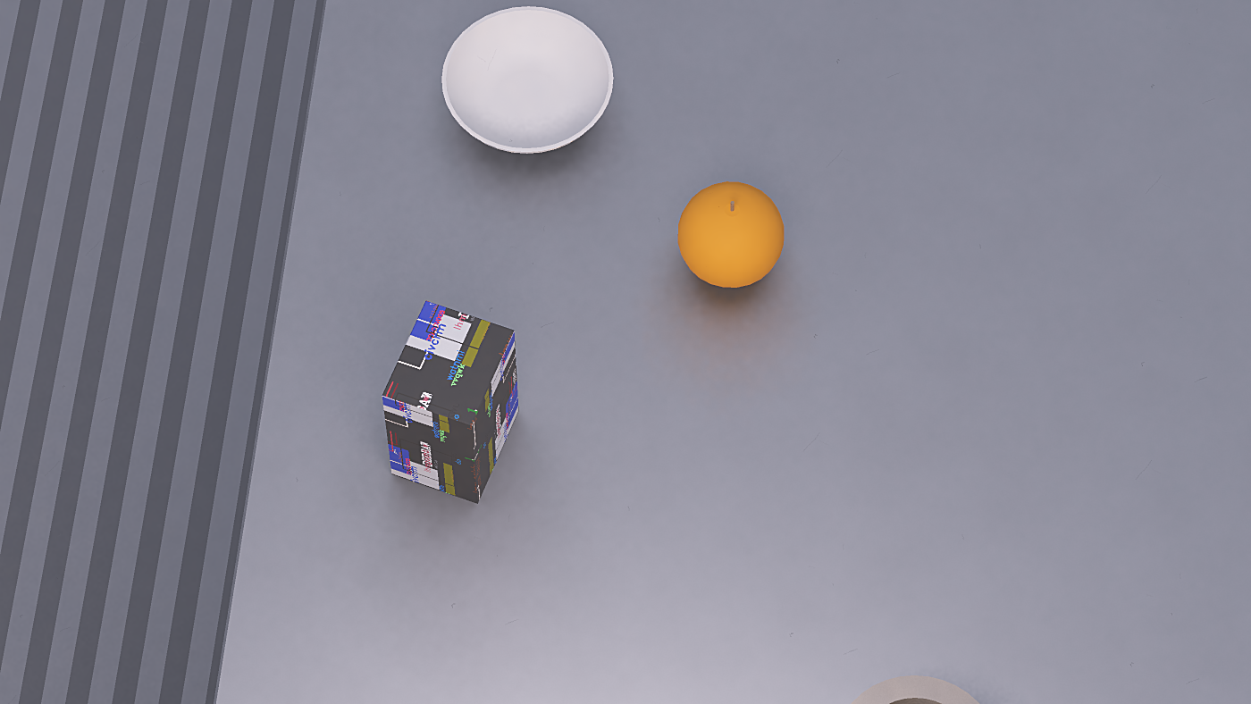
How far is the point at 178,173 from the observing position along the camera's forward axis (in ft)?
11.441

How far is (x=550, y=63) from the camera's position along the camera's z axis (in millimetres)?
2781

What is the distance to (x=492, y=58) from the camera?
277.7cm

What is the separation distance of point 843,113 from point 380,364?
386 mm

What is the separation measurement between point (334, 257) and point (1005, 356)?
477 millimetres

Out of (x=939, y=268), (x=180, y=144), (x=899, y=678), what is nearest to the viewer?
(x=899, y=678)

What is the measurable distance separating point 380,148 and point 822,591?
465mm

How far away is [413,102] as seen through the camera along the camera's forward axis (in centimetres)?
277.1

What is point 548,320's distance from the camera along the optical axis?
8.816 ft

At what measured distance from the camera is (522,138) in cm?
275.1

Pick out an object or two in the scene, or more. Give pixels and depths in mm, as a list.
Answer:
- bowl [527,79]: 2775 mm

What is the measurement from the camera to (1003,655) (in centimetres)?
256.7

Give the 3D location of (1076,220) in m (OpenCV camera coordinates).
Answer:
(0.320, -0.094, 2.725)

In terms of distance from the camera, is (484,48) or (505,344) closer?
(505,344)

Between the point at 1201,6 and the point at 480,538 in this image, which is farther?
the point at 1201,6

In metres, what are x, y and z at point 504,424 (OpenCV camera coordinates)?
(-0.083, 0.050, 2.619)

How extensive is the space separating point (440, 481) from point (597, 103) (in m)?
0.317

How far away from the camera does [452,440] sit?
254.5 cm
